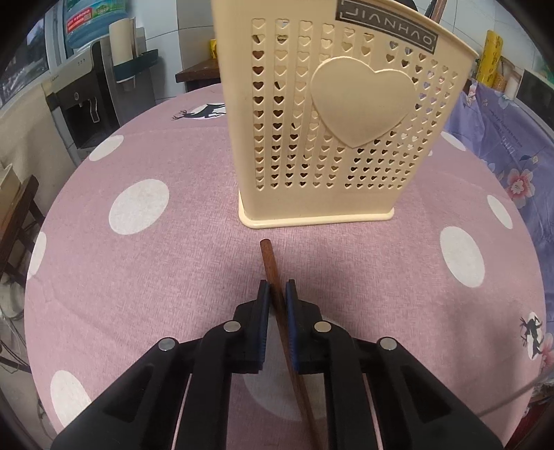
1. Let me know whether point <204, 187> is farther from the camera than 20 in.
No.
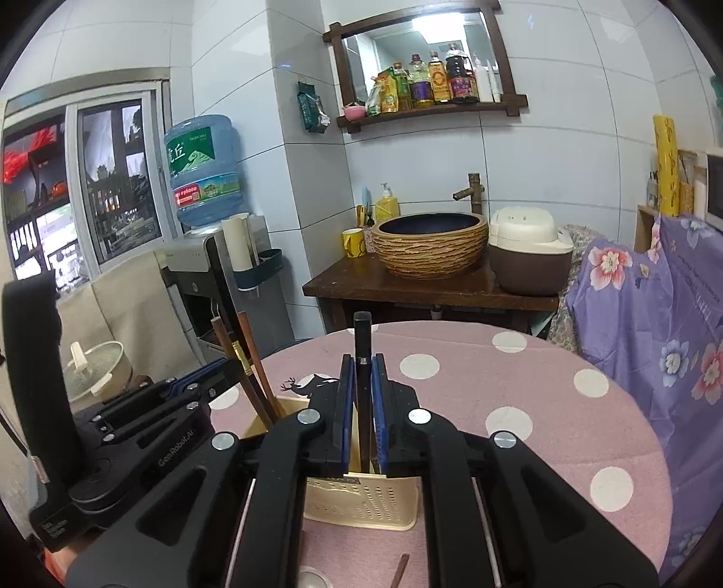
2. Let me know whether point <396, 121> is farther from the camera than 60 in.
No.
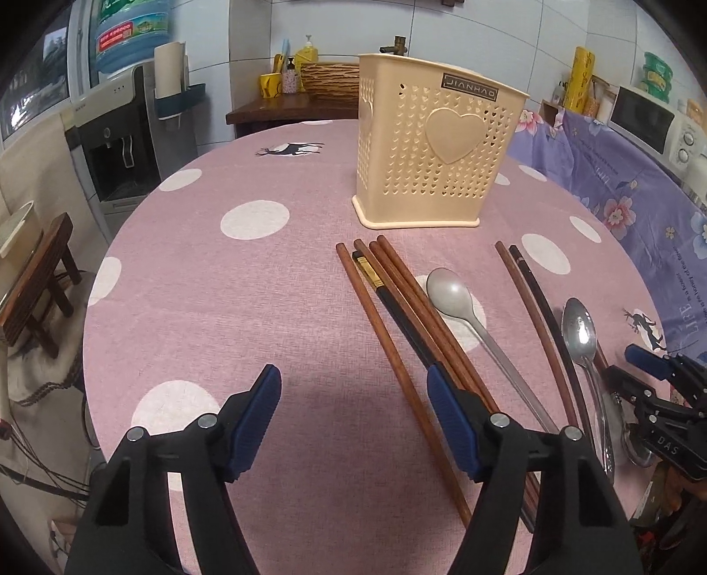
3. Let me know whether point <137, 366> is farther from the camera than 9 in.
No.
